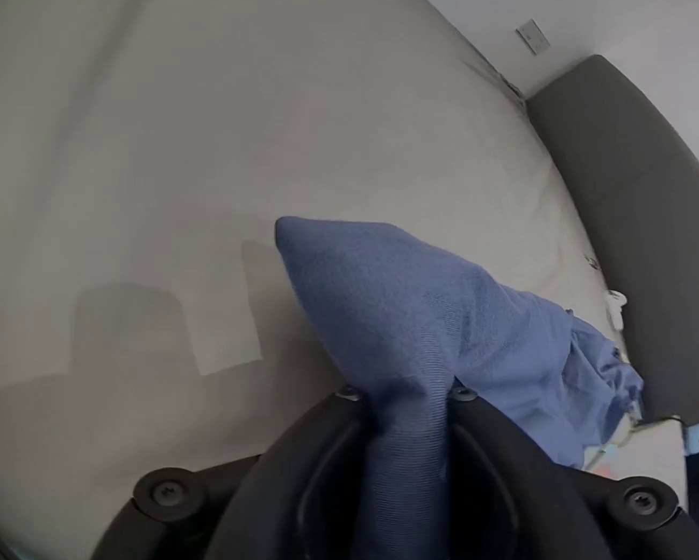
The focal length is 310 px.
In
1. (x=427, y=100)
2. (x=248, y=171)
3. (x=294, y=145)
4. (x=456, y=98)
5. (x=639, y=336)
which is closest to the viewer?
(x=248, y=171)

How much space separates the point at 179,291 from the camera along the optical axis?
0.113 m

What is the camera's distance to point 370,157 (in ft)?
0.718

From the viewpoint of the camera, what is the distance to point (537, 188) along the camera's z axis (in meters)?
0.545

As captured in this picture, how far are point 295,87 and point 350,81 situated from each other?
76 millimetres

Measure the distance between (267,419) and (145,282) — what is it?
71 mm

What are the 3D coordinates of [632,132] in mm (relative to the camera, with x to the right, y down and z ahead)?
(986, -505, 665)

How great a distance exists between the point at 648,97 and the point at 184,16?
1479 mm

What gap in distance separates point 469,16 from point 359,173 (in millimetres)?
1309

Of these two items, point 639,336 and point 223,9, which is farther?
point 639,336

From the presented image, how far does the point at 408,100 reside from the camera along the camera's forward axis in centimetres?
30.3

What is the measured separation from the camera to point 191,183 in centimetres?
12.8

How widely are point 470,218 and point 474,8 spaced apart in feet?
4.085

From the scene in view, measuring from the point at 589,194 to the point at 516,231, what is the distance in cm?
79.5

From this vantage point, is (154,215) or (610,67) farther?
(610,67)

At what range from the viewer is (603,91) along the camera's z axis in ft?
2.549

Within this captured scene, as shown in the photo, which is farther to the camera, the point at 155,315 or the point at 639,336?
the point at 639,336

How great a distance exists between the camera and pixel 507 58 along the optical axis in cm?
101.6

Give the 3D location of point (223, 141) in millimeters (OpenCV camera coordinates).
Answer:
(-70, -70, 145)

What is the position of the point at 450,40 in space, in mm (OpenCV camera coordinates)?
(272, -717, 686)

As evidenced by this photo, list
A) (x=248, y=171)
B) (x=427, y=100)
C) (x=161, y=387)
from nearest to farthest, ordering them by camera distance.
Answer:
(x=161, y=387) → (x=248, y=171) → (x=427, y=100)

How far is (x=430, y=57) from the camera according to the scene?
44.0 cm

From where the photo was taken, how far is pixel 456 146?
336mm
